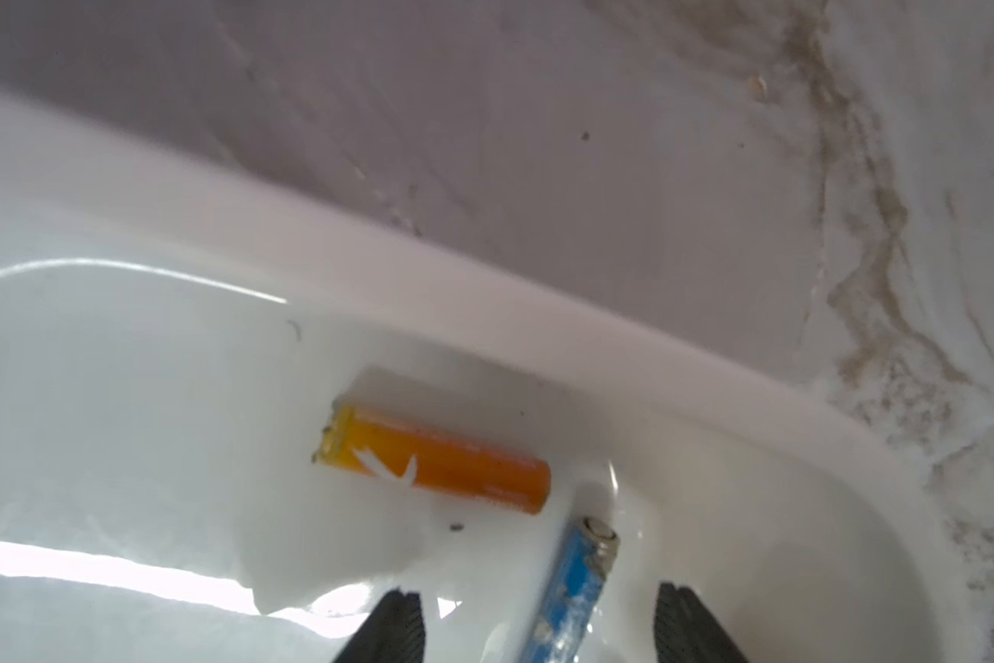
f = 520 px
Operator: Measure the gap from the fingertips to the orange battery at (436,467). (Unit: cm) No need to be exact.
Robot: approx. 3 cm
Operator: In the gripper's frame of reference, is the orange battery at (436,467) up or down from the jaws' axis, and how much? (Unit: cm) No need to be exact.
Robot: 2 cm up
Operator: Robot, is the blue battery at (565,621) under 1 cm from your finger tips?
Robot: no
